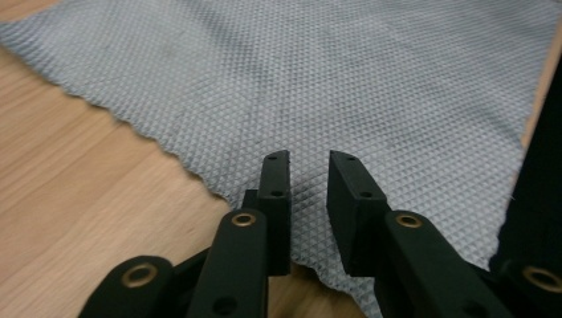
Input: Tell me if the spot at (395, 223) is farther away than the spot at (252, 170).
Output: no
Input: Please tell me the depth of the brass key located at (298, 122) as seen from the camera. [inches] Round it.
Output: brass key not found
Input: How far from the camera would you say the cloth located at (297, 80) is, in inches? Round it.
Output: 7 in
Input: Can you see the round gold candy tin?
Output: no
Input: Say whether the spot at (398, 236) is located less than 4 in from the camera that shot this.
Output: yes
